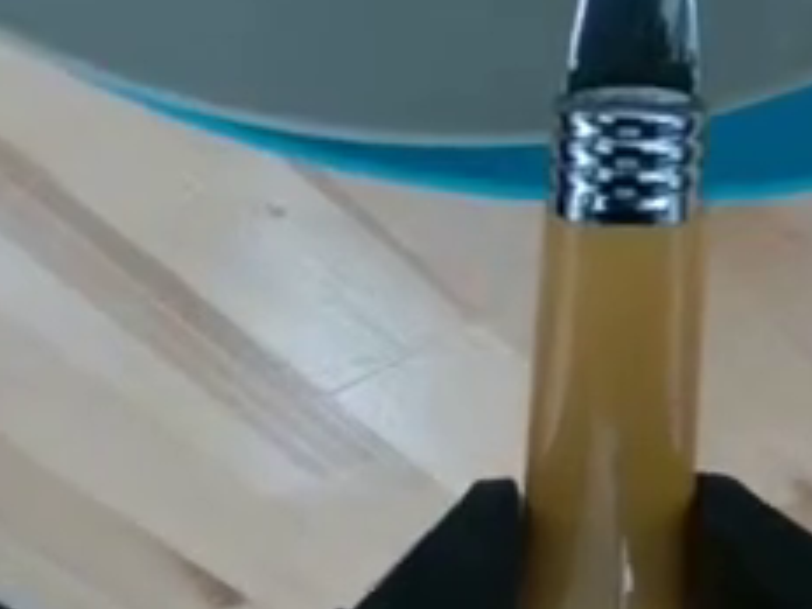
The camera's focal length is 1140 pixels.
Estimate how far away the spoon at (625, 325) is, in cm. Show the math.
Real size ≈ 1.4 cm
Opposite edges: (538, 321), (699, 329)
Size in pixels = √((699 − 538)² + (329 − 321)²) = 161 px
Depth = focal length × real size / size in pixels = 1140 × 1.4 / 161 = 9.9 cm
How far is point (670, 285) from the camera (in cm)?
9.5
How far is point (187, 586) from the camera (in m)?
0.33
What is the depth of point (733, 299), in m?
0.21
